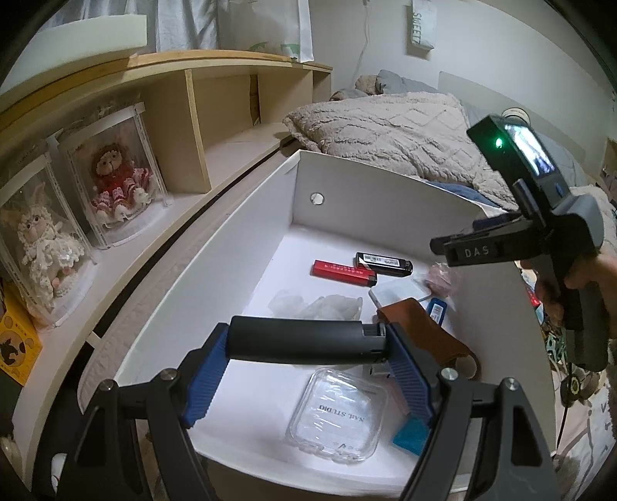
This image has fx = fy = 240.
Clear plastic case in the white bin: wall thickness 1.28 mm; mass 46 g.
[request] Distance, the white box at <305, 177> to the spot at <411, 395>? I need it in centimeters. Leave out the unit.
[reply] 28.3
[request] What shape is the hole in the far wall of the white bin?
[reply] Round, like a circle
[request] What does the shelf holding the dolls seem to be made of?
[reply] The shelf seems to be made of wood or a wood-like board.
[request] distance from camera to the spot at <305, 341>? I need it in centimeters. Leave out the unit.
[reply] 10.4
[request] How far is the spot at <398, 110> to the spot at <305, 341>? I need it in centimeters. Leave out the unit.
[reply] 74.7
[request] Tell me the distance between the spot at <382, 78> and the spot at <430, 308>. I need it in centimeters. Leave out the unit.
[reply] 90.5
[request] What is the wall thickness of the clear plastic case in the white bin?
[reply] The wall thickness of the clear plastic case is 1.28 mm.
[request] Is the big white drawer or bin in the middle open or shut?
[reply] It is open, with the items inside it in view.
